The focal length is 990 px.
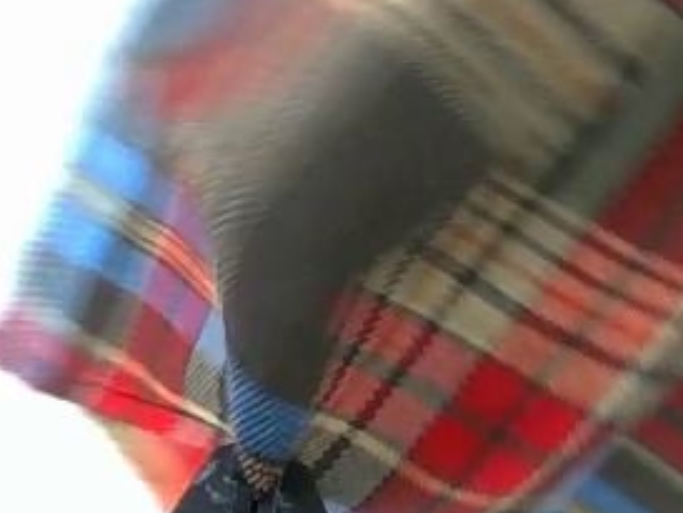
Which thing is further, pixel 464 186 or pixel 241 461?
pixel 464 186

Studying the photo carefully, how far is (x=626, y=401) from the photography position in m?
0.178

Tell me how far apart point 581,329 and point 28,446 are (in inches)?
5.17

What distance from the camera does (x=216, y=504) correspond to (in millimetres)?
116

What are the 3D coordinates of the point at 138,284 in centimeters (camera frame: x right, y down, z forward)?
(-3.9, 0.5, 19.0)

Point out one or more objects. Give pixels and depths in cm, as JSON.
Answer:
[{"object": "plaid shirt", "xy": [629, 261], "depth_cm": 16.8}]

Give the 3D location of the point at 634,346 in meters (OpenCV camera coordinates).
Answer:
(0.051, 0.016, 0.173)

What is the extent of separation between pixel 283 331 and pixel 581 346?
0.185ft

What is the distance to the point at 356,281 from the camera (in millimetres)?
157

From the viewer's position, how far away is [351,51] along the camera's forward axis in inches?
5.97

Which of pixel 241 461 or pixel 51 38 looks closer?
pixel 241 461

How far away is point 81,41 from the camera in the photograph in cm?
19.2

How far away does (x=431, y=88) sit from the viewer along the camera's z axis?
6.07 inches

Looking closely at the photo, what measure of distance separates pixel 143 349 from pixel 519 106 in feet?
0.280

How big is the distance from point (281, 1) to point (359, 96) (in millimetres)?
25

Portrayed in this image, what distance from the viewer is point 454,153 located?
159mm

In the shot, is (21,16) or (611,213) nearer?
(611,213)

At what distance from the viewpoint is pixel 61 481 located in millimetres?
227
